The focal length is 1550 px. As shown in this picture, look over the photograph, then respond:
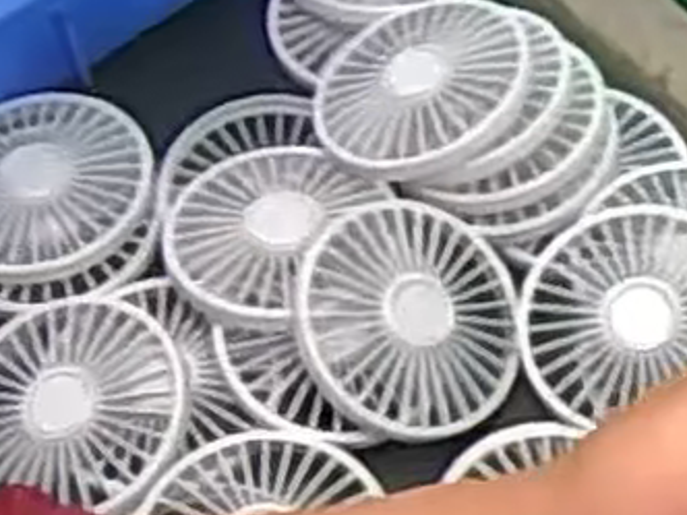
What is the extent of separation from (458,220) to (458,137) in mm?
32

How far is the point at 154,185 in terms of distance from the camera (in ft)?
2.054

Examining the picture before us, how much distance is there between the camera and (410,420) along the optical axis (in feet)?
1.872

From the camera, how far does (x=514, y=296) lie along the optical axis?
23.13 inches

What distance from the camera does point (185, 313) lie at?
1.973 ft

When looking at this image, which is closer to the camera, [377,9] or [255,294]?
[255,294]

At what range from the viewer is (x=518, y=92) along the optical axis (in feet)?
1.946

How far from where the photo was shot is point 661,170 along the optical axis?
1.979ft

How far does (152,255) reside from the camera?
24.21 inches

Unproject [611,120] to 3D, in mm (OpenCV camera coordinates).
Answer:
(107, -54, 612)

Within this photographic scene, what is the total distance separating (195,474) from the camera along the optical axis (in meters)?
0.555

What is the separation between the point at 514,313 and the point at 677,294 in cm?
6.3

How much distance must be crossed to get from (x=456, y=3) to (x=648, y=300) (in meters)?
0.159

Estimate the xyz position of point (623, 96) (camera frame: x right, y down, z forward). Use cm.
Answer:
(11.6, -6.7, 63.5)

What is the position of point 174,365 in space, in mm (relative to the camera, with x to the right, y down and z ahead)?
(-62, 39, 577)

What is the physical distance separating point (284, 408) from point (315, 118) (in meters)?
0.119

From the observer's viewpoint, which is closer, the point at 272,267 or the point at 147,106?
the point at 272,267

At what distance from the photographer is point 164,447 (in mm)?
563

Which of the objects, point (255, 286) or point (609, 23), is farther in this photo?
point (609, 23)

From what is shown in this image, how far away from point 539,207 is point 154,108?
0.168 metres

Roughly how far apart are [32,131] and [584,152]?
22.6 centimetres
